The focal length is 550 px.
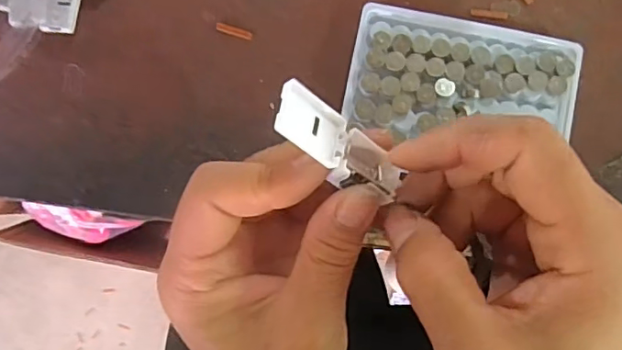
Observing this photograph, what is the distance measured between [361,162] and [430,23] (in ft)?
0.506

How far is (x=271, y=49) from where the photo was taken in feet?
1.073

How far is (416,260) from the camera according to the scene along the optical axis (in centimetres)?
17.6

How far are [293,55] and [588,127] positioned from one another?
17.9 centimetres

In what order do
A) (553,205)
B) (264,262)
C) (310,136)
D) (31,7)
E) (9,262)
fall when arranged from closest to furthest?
(553,205) → (310,136) → (264,262) → (31,7) → (9,262)

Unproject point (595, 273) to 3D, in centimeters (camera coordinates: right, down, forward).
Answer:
(8.2, 2.8, 15.5)

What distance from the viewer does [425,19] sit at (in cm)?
31.8

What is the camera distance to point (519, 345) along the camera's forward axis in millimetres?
162

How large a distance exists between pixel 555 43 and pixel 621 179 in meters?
0.088

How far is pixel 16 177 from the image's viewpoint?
1.095 feet

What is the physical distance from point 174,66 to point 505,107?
19.5 cm

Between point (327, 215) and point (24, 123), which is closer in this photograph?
point (327, 215)

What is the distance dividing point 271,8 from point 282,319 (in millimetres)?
202

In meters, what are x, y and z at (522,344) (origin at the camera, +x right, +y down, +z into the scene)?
(0.063, 0.050, 0.162)

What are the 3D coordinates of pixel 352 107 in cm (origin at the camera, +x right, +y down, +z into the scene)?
(2.4, -3.9, 31.4)

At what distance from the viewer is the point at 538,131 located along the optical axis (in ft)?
0.522

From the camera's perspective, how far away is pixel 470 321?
0.545ft

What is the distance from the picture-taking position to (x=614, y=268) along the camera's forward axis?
0.156 meters

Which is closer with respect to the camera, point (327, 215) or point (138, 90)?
point (327, 215)

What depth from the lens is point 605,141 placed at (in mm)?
311

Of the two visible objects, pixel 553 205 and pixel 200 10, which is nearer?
pixel 553 205

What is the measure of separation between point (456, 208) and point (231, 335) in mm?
93

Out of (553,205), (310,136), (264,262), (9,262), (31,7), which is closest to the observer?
(553,205)
